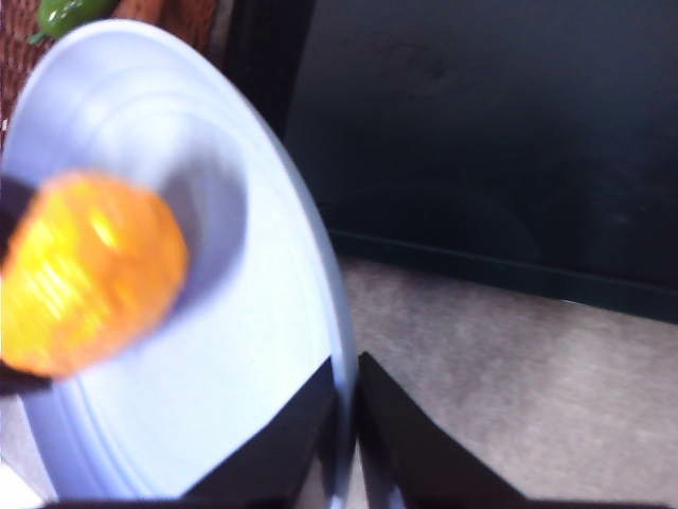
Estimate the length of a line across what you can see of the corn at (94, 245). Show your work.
Physical span ≈ 6.8 cm
Endpoints: (94, 172), (94, 363)
Apparent span = 363 − 172 = 191 px
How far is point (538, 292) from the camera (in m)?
0.174
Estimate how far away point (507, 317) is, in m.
0.183
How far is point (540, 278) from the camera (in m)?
0.174
